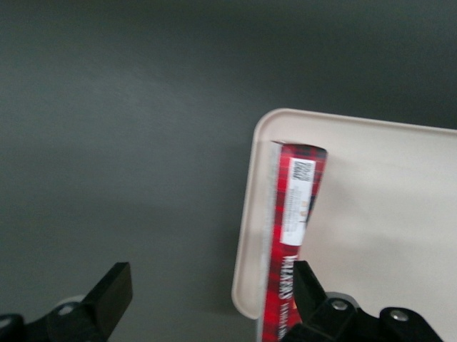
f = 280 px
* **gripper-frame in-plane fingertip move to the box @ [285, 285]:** 2.4 in right / 2.2 in down
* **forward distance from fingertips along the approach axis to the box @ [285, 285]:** 2.7 in
